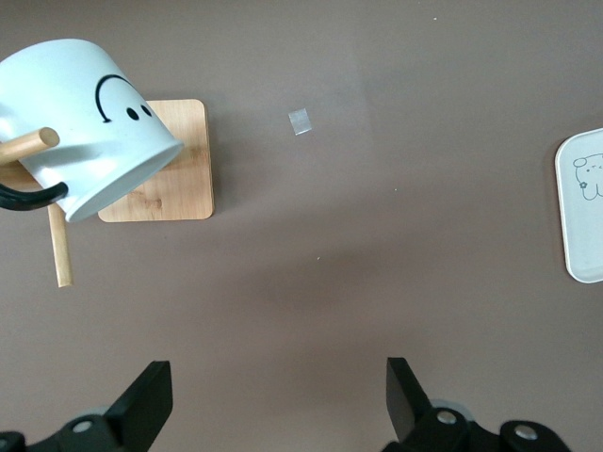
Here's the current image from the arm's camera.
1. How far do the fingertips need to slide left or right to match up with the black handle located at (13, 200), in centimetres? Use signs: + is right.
-15.1
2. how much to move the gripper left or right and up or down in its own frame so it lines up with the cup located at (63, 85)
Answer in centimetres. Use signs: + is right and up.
(-12.8, 14.1)
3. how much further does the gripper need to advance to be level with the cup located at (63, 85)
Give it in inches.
2.2
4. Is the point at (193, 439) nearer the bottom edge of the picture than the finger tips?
yes
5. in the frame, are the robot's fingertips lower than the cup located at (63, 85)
yes
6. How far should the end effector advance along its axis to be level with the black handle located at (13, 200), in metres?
0.043
